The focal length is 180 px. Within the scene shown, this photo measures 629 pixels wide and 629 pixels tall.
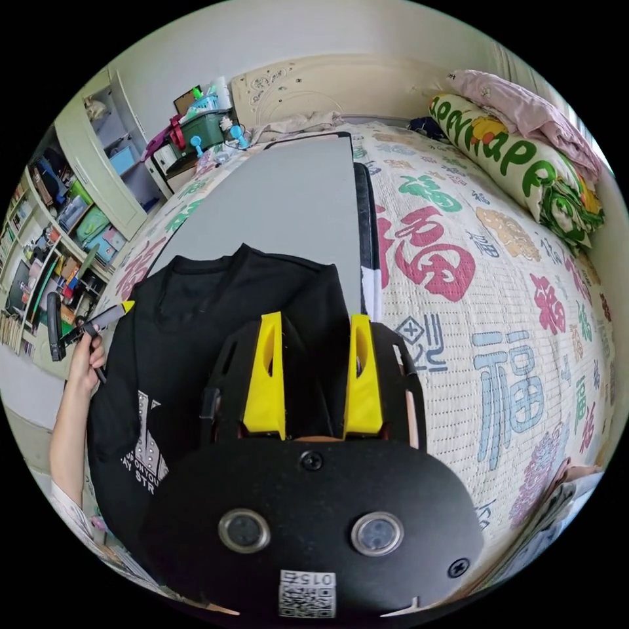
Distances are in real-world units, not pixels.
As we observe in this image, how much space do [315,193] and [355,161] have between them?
402 millimetres

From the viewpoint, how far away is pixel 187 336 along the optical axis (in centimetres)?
32.2

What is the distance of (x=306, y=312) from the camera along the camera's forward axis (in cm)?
27.3

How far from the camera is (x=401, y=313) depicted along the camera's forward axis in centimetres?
30.4

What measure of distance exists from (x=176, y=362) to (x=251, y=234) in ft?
1.162

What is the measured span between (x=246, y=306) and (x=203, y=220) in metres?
0.514

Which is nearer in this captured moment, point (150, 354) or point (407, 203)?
point (150, 354)

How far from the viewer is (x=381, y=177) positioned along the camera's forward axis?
0.542 meters

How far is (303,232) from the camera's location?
16.05 inches

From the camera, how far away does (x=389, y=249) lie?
37.2 cm

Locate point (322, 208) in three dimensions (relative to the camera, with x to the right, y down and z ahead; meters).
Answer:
(0.020, -0.306, 0.445)

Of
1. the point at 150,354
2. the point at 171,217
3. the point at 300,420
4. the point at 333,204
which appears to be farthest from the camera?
the point at 171,217

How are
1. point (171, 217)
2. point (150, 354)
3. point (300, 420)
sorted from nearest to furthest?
point (300, 420)
point (150, 354)
point (171, 217)

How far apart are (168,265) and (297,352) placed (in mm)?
505

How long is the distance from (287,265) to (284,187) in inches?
16.49

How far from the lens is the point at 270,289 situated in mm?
331

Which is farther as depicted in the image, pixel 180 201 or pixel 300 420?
pixel 180 201

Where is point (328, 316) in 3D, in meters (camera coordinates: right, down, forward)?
(0.019, -0.008, 0.266)

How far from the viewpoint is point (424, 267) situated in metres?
0.340

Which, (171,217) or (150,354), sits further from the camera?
(171,217)

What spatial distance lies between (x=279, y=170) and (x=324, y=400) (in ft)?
2.946

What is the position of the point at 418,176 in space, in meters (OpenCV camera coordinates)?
(0.415, -0.584, 0.539)

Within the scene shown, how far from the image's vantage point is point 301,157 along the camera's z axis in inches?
27.89
